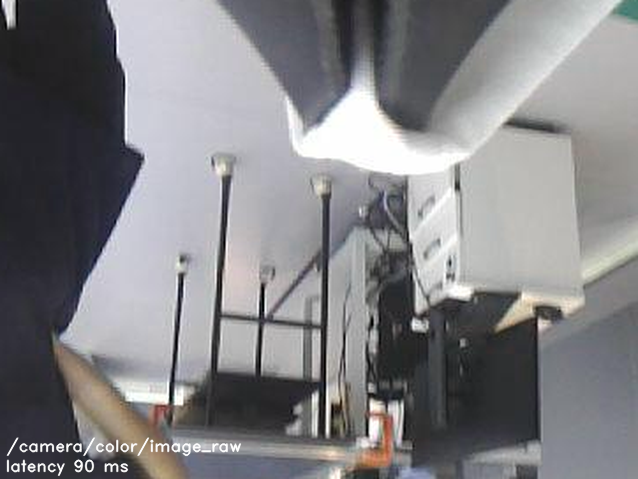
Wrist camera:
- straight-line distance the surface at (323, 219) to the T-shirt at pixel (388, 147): 296 cm
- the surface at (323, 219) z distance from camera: 307 cm
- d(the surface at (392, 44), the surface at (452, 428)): 240 cm
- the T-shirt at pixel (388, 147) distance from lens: 12 cm
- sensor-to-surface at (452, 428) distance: 240 cm
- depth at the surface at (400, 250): 310 cm
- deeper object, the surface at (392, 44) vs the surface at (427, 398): The surface at (427, 398)
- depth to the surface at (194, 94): 260 cm
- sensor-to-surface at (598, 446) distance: 364 cm
